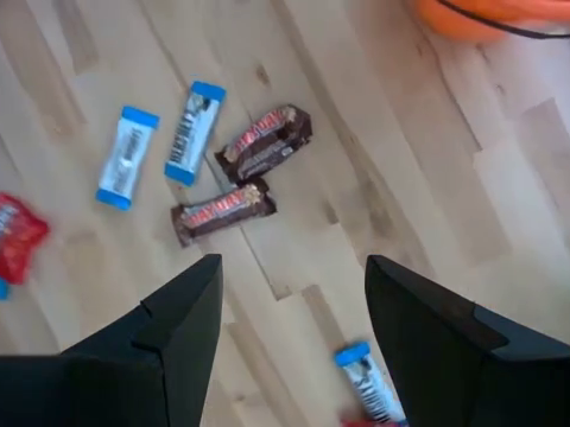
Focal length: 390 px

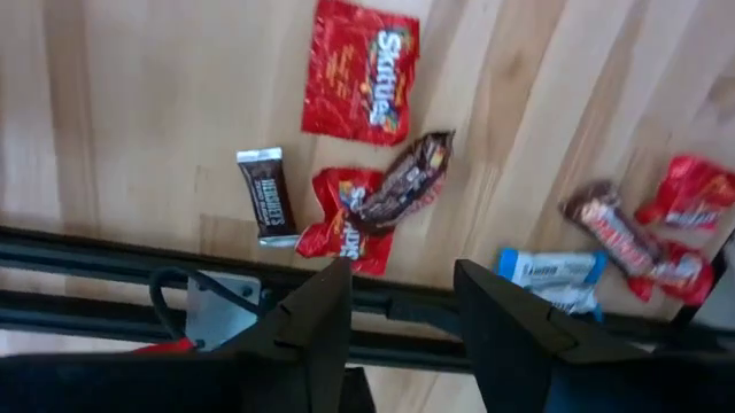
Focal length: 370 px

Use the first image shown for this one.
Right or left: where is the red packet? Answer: Left.
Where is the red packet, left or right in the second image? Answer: Right.
